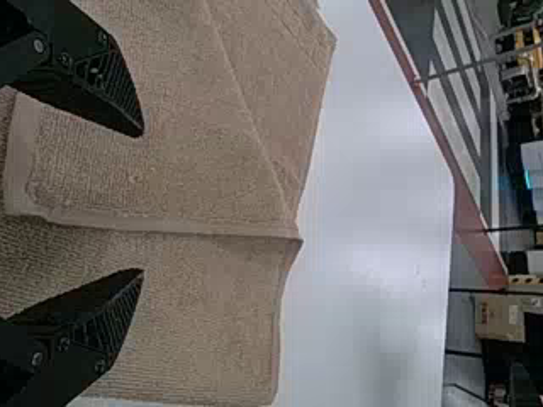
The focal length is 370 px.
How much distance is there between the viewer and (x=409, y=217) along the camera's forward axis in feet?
1.978

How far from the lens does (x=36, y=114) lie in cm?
19.1

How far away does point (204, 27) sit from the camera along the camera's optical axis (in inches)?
10.83

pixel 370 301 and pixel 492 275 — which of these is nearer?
pixel 370 301

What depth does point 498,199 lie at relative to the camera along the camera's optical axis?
20.107 ft

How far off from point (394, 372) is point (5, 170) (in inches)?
19.67

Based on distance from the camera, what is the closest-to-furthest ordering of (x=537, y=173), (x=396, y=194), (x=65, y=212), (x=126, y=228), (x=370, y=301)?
1. (x=65, y=212)
2. (x=126, y=228)
3. (x=370, y=301)
4. (x=396, y=194)
5. (x=537, y=173)

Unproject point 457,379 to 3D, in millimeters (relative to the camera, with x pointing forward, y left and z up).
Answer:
(3571, -1835, -1737)

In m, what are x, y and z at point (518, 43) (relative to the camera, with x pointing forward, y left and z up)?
(6.684, -4.603, 2.993)

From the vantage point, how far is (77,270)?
200 mm

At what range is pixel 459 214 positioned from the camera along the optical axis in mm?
4123

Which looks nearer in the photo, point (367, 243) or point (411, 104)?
point (367, 243)

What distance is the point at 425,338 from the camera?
0.597 meters

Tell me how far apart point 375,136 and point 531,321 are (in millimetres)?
4632

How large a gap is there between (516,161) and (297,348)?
8.690 metres

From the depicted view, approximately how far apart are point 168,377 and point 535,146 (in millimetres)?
8719

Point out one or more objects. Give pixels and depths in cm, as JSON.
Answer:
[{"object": "towel", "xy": [199, 170], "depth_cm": 26.5}]

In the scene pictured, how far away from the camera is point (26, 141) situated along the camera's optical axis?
0.185 meters
